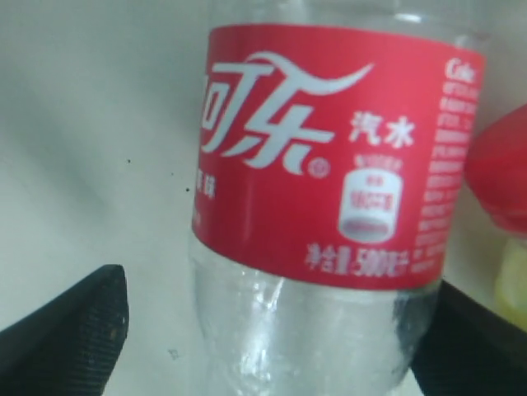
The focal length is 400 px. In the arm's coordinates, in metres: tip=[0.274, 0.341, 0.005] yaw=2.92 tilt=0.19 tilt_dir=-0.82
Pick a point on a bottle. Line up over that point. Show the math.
Bottle: at (341, 102)
Spot straight below the gripper: (260, 290)
Error right in the image ~ 0.018 m
Error up in the image ~ 0.056 m
Image right, in the arm's axes = (cos(yaw), sin(yaw)) = (cos(2.92), sin(2.92)) = (-0.976, 0.220)
Image up, in the arm's axes = (-sin(yaw), cos(yaw)) = (-0.220, -0.976)
Move = error right * image right + error up * image up = 0.018 * (-0.976, 0.220) + 0.056 * (-0.220, -0.976) = (-0.030, -0.051) m
New position = tip + move = (0.274, 0.341) + (-0.030, -0.051) = (0.244, 0.290) m
Distance to move = sqrt((-0.030)**2 + (-0.051)**2) = 0.059 m
Lined up before the move (within 0.02 m)? 0.059 >= 0.02, so no
